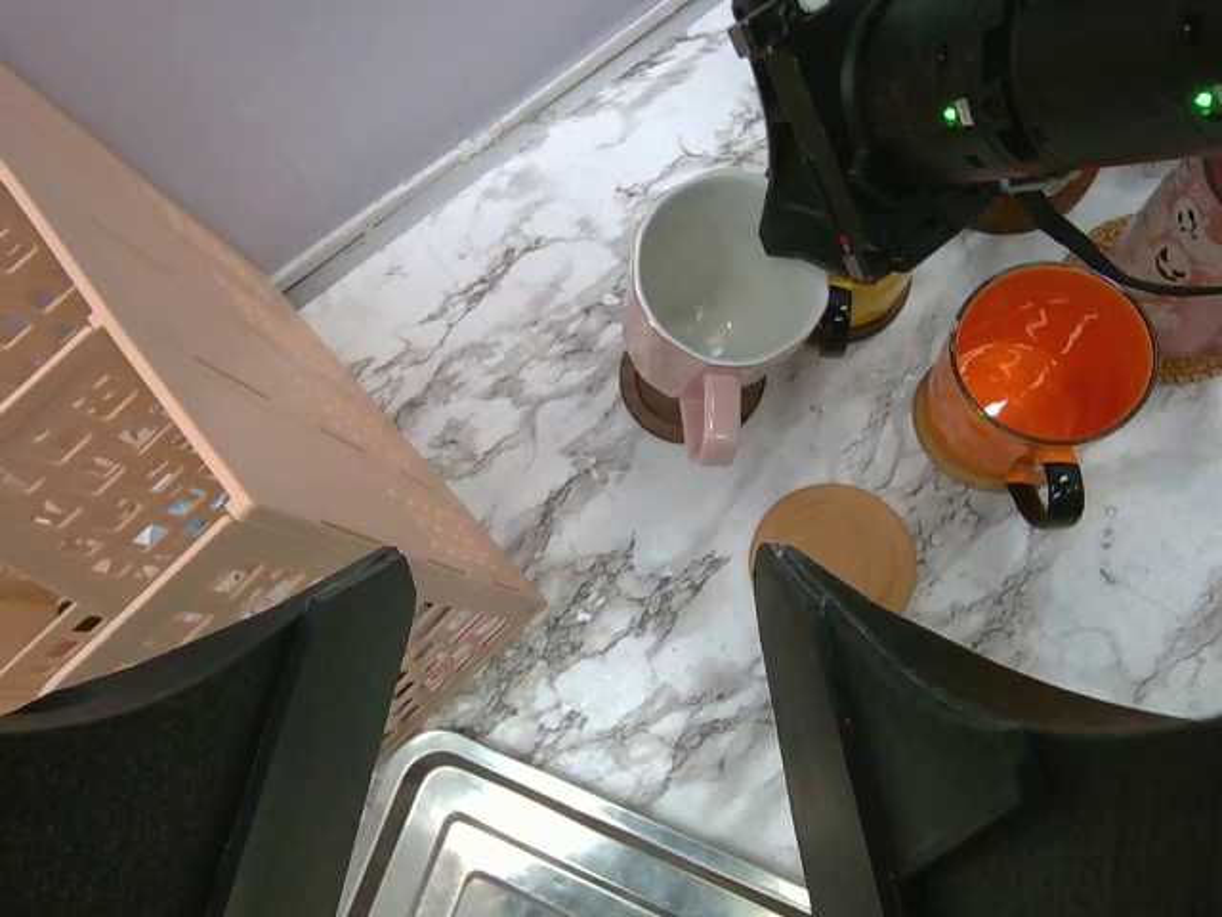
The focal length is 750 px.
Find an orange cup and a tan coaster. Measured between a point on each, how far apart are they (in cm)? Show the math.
Orange cup: pixel (1045, 363), depth ≈ 40.9 cm
Tan coaster: pixel (842, 526), depth ≈ 42.2 cm
Difference across the image ≈ 14.1 cm
Depth difference = 42.2 − 40.9 = 1.3 cm
Distance = √(difference across the image² + depth difference²) = √(14.1² + 1.3²) = 14.2 cm
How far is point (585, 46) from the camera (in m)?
0.553
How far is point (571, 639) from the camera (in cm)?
44.0
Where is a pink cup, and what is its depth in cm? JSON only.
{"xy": [718, 310], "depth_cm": 35.6}
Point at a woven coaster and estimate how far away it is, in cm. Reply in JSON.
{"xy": [1177, 371], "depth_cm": 40.8}
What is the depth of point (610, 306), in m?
0.492
